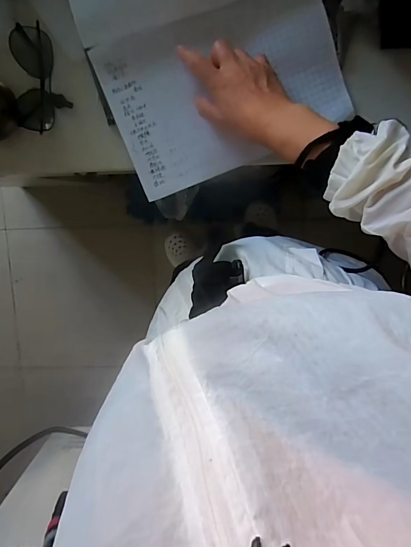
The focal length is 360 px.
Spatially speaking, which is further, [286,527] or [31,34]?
[31,34]

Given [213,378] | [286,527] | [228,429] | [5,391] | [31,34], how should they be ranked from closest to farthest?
1. [286,527]
2. [228,429]
3. [213,378]
4. [31,34]
5. [5,391]

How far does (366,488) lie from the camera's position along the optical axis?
15.5cm

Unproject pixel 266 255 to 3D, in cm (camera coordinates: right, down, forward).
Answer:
(6.9, -2.2, 41.2)

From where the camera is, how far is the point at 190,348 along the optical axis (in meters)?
0.226

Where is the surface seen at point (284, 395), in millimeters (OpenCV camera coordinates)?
(39, 60, 186)

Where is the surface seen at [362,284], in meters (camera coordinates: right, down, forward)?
(0.174, 0.010, 0.405)

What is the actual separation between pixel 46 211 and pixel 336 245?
118.1 centimetres

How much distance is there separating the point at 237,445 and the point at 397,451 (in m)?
0.066

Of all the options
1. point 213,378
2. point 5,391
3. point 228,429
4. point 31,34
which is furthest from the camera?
point 5,391

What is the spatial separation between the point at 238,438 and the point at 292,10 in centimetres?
48.3

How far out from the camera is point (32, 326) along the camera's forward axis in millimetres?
1607

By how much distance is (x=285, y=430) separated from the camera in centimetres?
18.0

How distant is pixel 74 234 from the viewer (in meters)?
1.605

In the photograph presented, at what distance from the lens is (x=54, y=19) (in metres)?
0.446

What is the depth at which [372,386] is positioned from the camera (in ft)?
0.555

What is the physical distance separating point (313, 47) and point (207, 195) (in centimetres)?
89.9

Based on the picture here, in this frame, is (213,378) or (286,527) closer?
(286,527)

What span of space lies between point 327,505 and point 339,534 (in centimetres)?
1.1

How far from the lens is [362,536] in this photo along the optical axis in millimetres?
142

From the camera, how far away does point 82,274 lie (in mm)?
1713

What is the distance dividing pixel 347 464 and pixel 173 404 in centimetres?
9.2

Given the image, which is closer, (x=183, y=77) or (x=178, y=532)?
(x=178, y=532)
